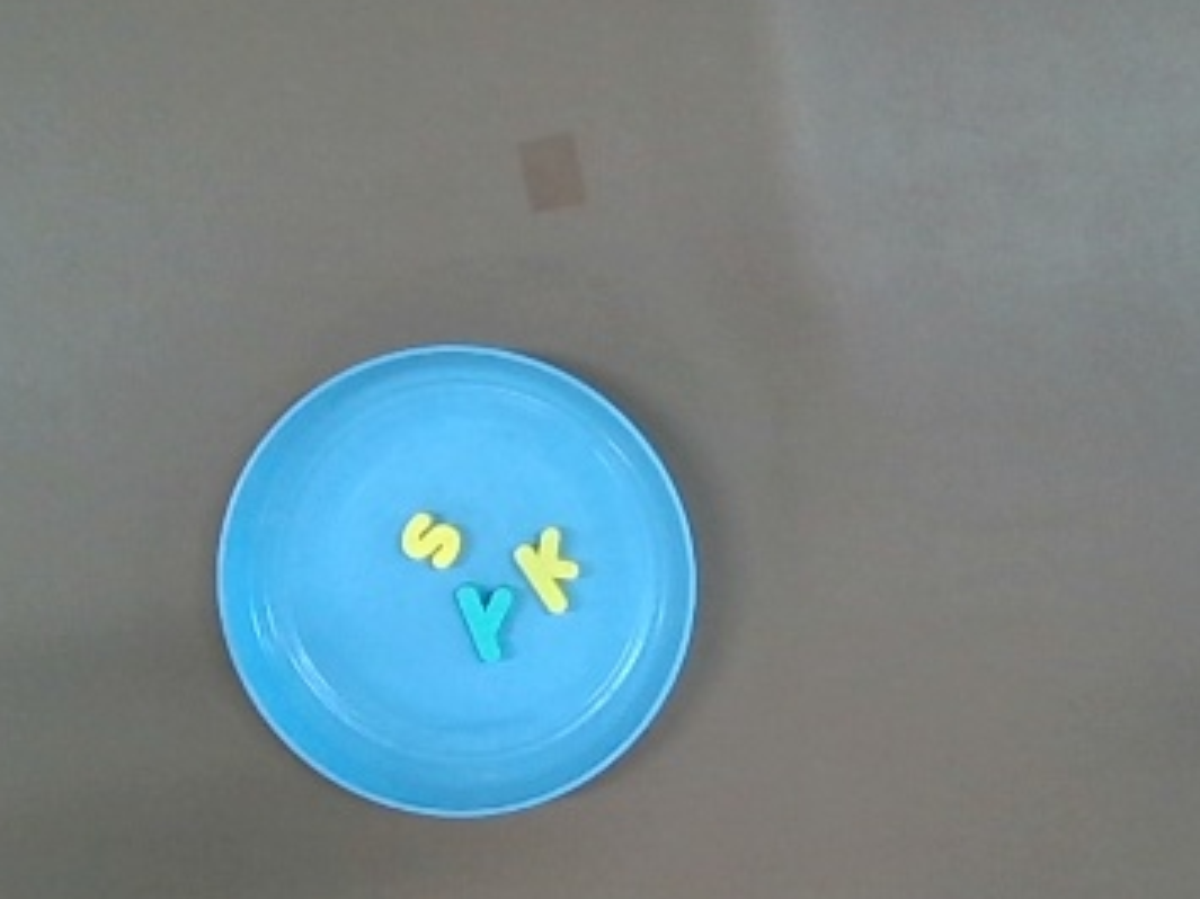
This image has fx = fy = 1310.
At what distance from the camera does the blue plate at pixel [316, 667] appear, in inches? 22.0 inches
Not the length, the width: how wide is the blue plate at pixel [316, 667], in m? 0.200 meters
